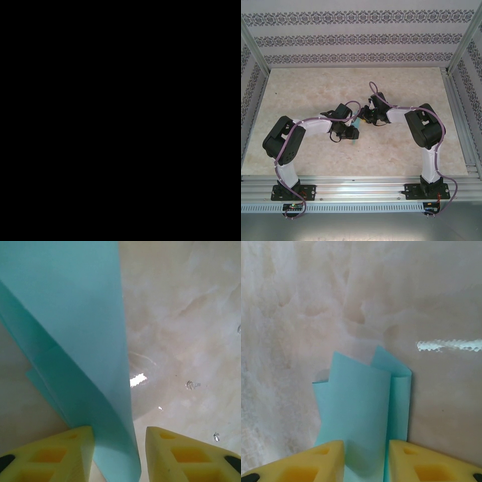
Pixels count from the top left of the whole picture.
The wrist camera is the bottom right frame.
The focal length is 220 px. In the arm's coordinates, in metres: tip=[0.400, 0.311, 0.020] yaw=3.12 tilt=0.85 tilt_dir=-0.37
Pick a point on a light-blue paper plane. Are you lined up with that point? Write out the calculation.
Light-blue paper plane: at (360, 398)
Spot straight below the gripper: (367, 450)
Gap right in the picture ≈ 0.000 m
Gap up in the picture ≈ 0.023 m
Picture right, in the arm's axes = (cos(yaw), sin(yaw)) = (cos(3.12), sin(3.12)) = (-1.000, 0.022)
Picture up, in the arm's axes = (-sin(yaw), cos(yaw)) = (-0.022, -1.000)
Move = gap right × picture right + gap up × picture up = 0.000 × (-1.000, 0.022) + 0.023 × (-0.022, -1.000) = (-0.001, -0.023) m
New position = tip + move = (0.400, 0.311) + (-0.001, -0.023) = (0.399, 0.288) m
Length of the move = √((-0.001)² + (-0.023)²) = 0.023 m
Lined up (within 0.02 m)? 0.023 ≥ 0.02, so no
